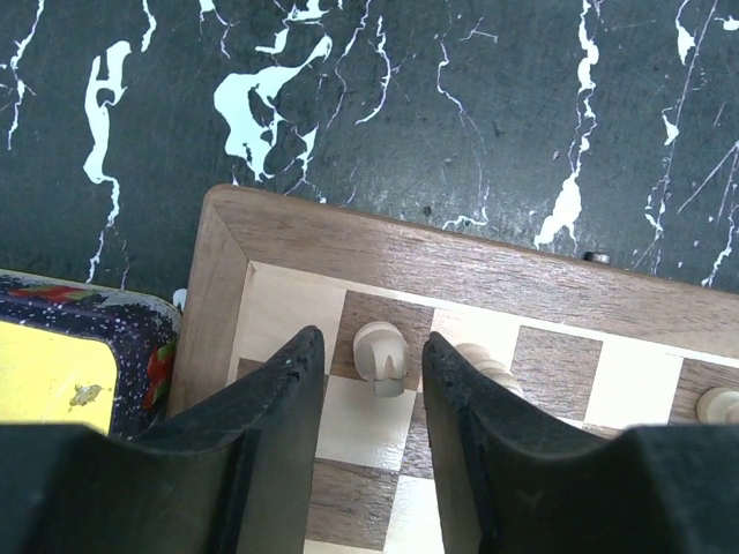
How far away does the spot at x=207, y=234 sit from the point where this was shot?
around 16.5 cm
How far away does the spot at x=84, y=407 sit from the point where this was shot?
around 18.7 cm
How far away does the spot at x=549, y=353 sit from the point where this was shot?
around 17.2 cm
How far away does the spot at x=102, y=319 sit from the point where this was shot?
around 14.5 cm
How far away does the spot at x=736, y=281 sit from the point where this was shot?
around 19.7 cm
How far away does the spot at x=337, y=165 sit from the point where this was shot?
around 18.9 cm
